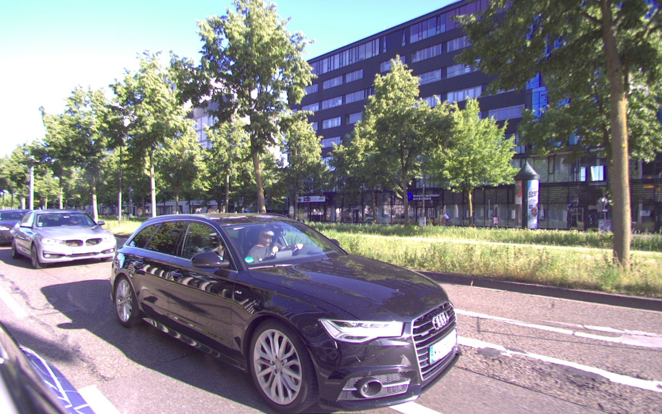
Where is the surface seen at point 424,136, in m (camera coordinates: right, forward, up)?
(5.75, 20.02, 3.94)

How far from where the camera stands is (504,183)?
28565 mm

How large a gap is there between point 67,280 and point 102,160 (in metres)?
20.9

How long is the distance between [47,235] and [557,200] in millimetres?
42617

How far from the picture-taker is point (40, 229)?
936cm

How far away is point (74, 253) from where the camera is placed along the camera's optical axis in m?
8.90

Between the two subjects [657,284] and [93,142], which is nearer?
[657,284]

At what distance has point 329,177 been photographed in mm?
39144

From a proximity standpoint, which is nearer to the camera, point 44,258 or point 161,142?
point 44,258

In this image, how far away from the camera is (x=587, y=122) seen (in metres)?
15.3

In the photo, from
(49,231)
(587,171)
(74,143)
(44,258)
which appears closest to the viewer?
(44,258)

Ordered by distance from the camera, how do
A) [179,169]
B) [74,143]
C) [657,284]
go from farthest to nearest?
[179,169] → [74,143] → [657,284]

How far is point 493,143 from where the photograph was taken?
29634 millimetres

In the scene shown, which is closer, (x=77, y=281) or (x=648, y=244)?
(x=77, y=281)

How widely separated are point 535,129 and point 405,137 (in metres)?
7.21

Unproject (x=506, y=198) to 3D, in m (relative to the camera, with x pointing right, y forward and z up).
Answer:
(21.45, 40.78, 0.85)

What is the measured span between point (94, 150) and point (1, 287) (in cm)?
2102

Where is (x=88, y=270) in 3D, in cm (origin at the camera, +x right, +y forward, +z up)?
(-621, 900, -164)

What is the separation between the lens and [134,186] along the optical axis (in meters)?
46.9

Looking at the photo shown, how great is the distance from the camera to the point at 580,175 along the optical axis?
3605 cm

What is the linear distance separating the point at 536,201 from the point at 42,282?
2772cm

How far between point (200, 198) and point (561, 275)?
56859 millimetres

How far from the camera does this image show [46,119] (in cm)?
2272
